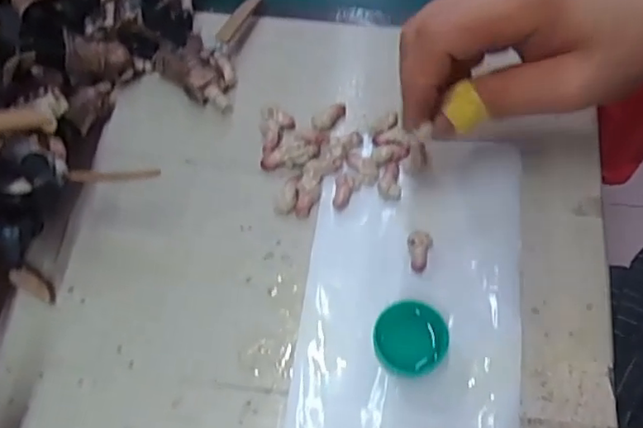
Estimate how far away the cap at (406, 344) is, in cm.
25.8
